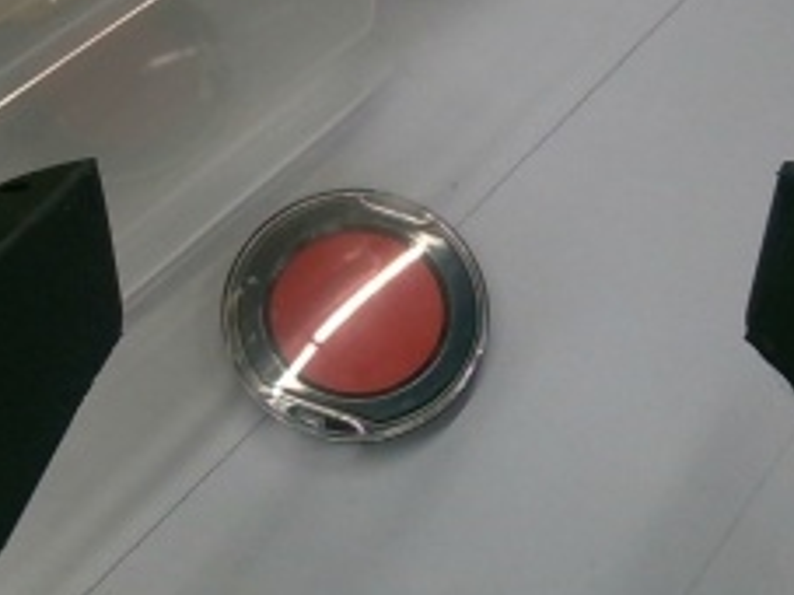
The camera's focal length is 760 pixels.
The red disc at 355,309 has a width of 4.1 centimeters.
The red disc at 355,309 has a depth from the camera of 17.9 centimeters.
